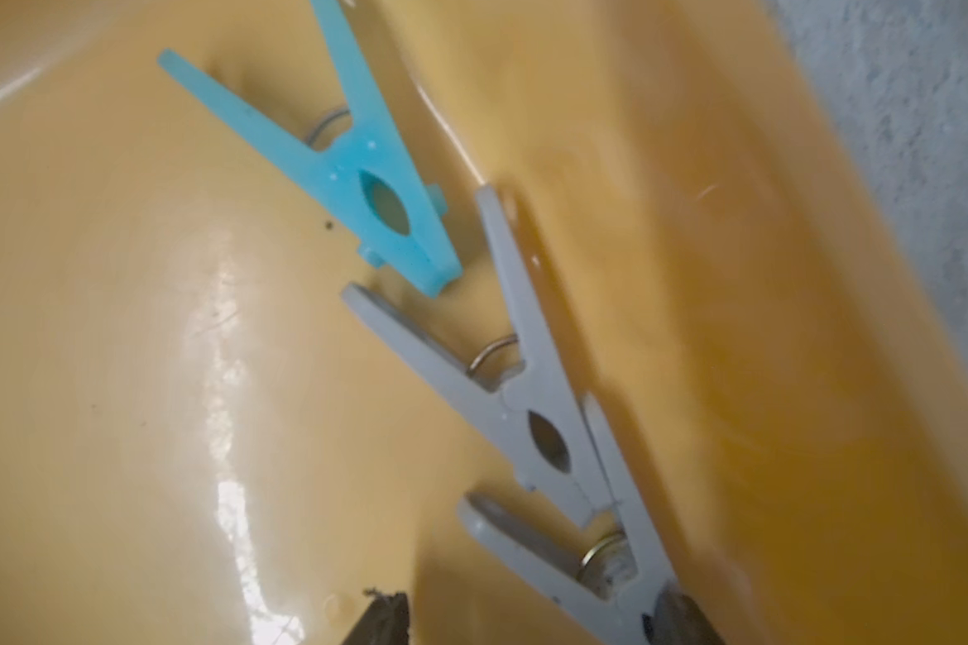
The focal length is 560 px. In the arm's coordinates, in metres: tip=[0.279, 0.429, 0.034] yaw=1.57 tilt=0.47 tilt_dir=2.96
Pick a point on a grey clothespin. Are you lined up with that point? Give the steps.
Grey clothespin: pixel (549, 428)
Where the gripper would land: (529, 589)
Offset right in the picture ~ 0.003 m
Offset up in the picture ~ 0.028 m
Picture right, in the arm's axes = (cos(yaw), sin(yaw)) = (cos(1.57), sin(1.57)) = (0.001, 1.000)
Picture up, in the arm's axes = (-sin(yaw), cos(yaw)) = (-1.000, 0.001)
Move = offset right * picture right + offset up * picture up = 0.003 * (0.001, 1.000) + 0.028 * (-1.000, 0.001) = (-0.028, 0.003) m
Target = tip + move = (0.279, 0.429) + (-0.028, 0.003) = (0.251, 0.432) m
Length of the move = sqrt((-0.028)**2 + 0.003**2) = 0.028 m
Lined up (within 0.02 m)? 0.028 >= 0.02, so no
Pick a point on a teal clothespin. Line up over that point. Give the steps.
Teal clothespin: pixel (367, 156)
Where the gripper would land: (529, 589)
Offset right in the picture ~ -0.028 m
Offset up in the picture ~ 0.072 m
Picture right, in the arm's axes = (cos(yaw), sin(yaw)) = (cos(1.57), sin(1.57)) = (0.001, 1.000)
Picture up, in the arm's axes = (-sin(yaw), cos(yaw)) = (-1.000, 0.001)
Move = offset right * picture right + offset up * picture up = -0.028 * (0.001, 1.000) + 0.072 * (-1.000, 0.001) = (-0.072, -0.028) m
Target = tip + move = (0.279, 0.429) + (-0.072, -0.028) = (0.207, 0.401) m
Length of the move = sqrt((-0.072)**2 + (-0.028)**2) = 0.077 m
Lined up before the move (within 0.02 m)? 0.077 >= 0.02, so no
